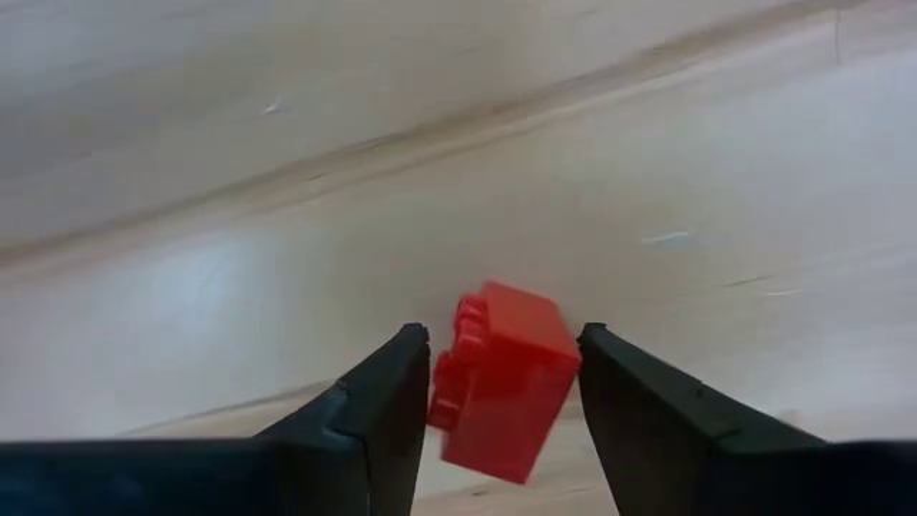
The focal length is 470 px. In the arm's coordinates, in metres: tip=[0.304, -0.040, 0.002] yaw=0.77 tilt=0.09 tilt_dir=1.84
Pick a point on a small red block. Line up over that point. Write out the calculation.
Small red block: pixel (502, 379)
Going straight down, the gripper lands at: (505, 343)
Offset right in the image ≈ -0.002 m
Offset up in the image ≈ 0.001 m
Image right, in the arm's axes = (cos(yaw), sin(yaw)) = (cos(0.77), sin(0.77)) = (0.718, 0.696)
Image up, in the arm's axes = (-sin(yaw), cos(yaw)) = (-0.696, 0.718)
Move = offset right × image right + offset up × image up = -0.002 × (0.718, 0.696) + 0.001 × (-0.696, 0.718) = (-0.002, -0.001) m
Target = tip + move = (0.304, -0.040) + (-0.002, -0.001) = (0.302, -0.041) m
Length of the move = √((-0.002)² + (-0.001)²) = 0.002 m
Lined up to begin with (within 0.02 m)? 0.002 < 0.02, so yes
